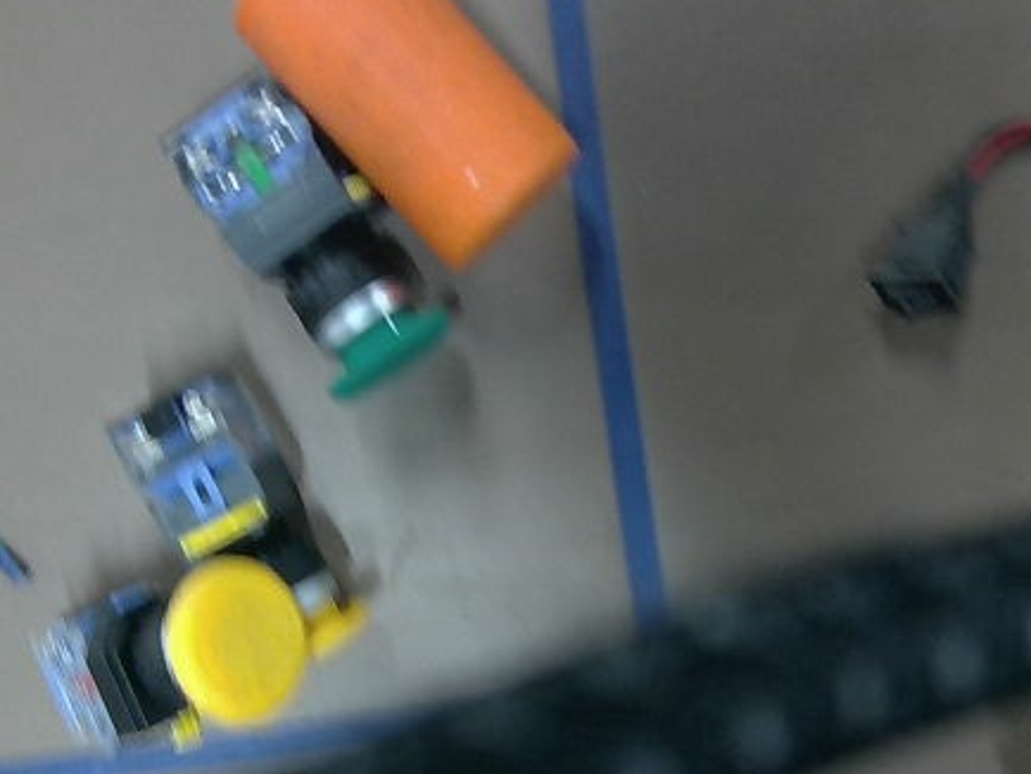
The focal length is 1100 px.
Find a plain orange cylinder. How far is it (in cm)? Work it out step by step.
Location: (340, 15)
Opposite edges: (331, 136), (464, 17)
Apparent size = √((464 - 331)² + (136 - 17)²) = 178 px
Physical size ≈ 4.4 cm
Distance from the camera = focal length · physical size / apparent size = 1100 · 4.4 / 178 = 27.2 cm
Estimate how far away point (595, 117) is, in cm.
30.6
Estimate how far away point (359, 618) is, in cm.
30.2
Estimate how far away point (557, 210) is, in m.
0.31
